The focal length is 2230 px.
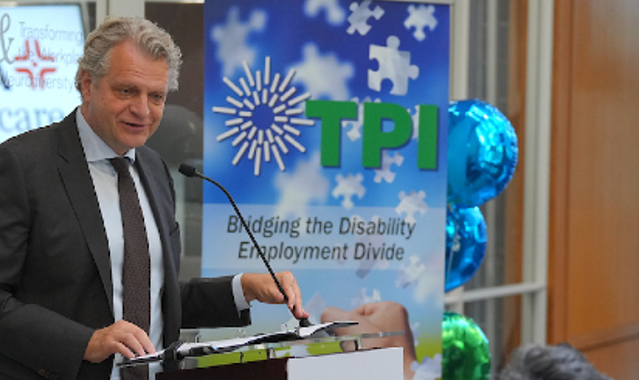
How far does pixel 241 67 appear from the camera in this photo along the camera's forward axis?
6.32m

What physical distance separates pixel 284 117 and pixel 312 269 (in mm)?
460

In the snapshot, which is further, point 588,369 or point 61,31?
point 61,31

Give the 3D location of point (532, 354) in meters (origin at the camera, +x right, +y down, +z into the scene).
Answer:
(0.41, 0.31, 4.26)

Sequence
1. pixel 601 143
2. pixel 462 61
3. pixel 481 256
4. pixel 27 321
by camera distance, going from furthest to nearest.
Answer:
pixel 601 143 > pixel 462 61 > pixel 481 256 > pixel 27 321

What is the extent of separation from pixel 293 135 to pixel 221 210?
13.5 inches

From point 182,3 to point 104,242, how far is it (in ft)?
10.1

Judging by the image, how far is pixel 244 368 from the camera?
3.66 metres

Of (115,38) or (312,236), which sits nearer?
(115,38)

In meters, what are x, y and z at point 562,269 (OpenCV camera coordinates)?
(1.15, 0.38, 10.58)

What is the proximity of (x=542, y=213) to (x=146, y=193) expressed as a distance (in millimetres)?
6164

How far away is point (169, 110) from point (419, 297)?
1016 millimetres

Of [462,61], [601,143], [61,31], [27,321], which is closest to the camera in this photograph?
[27,321]

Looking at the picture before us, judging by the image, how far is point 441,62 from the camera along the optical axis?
6802mm

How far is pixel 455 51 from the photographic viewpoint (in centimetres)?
938

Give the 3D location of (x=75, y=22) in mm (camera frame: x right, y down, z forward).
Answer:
(-694, -476, 6315)

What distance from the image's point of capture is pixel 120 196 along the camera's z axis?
436 cm

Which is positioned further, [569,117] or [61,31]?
[569,117]

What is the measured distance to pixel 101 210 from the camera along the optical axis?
4280 mm

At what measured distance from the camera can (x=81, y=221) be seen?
415 centimetres

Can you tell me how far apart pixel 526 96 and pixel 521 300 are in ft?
3.21

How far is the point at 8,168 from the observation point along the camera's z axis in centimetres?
409

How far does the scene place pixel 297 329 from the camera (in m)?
3.90
